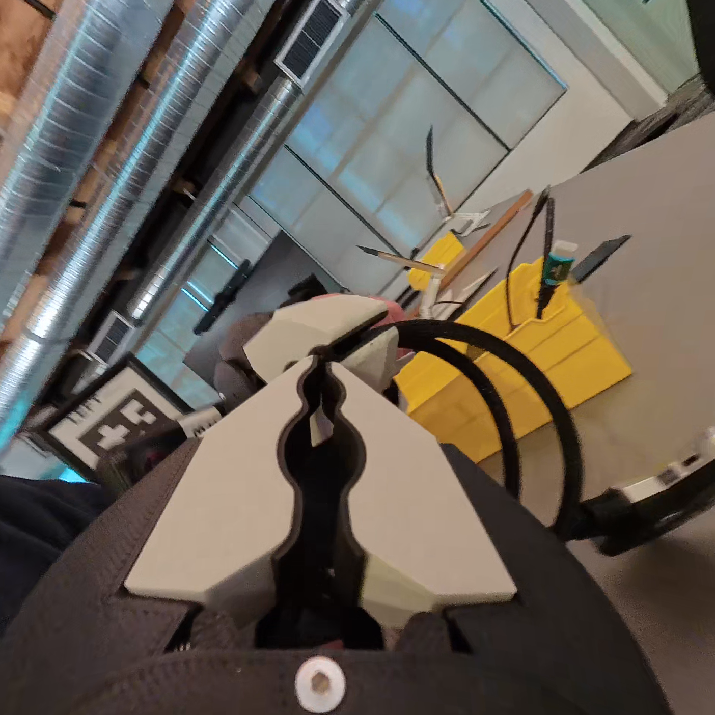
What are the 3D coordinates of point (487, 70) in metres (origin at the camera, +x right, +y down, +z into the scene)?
(1.265, -2.916, 4.806)

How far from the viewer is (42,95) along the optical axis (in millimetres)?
2292

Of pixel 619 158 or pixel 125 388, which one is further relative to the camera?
pixel 619 158

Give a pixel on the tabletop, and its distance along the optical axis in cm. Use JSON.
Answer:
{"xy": [702, 233], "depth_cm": 50.3}

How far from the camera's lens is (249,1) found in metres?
2.92

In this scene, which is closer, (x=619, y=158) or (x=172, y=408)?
(x=172, y=408)

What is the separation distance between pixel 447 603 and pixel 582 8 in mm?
5647

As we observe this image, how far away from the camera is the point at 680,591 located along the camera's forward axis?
0.718ft

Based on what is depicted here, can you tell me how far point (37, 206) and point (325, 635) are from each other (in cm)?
326.4

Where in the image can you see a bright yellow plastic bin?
[549,366]

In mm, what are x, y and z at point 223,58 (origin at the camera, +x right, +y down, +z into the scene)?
(-977, -2052, 3046)

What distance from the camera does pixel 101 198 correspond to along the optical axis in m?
3.15

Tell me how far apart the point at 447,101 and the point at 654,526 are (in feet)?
18.02

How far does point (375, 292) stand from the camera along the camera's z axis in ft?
16.69

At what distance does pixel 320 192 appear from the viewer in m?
5.17

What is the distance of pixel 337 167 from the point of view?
509.9cm

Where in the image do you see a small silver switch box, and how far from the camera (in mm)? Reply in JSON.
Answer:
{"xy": [676, 475], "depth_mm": 203}

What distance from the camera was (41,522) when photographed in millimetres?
306

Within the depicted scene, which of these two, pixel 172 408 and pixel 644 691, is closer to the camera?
pixel 644 691

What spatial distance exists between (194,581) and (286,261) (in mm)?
3927
